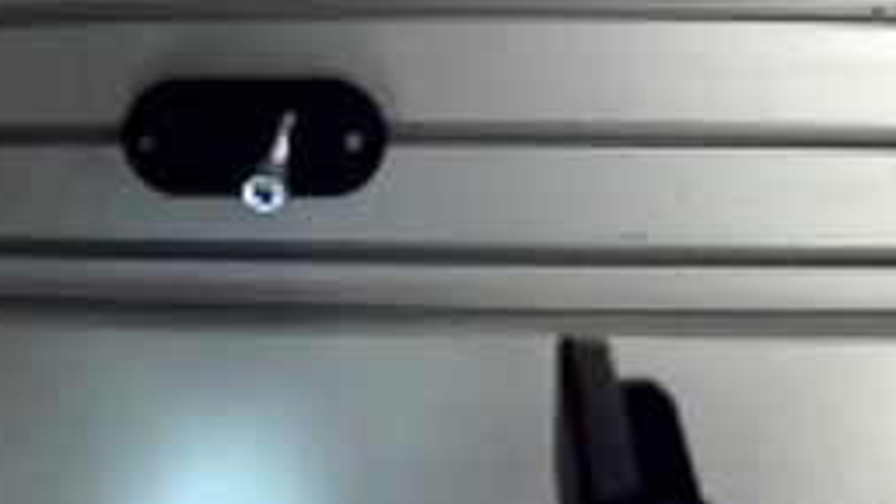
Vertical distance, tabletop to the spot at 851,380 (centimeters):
0
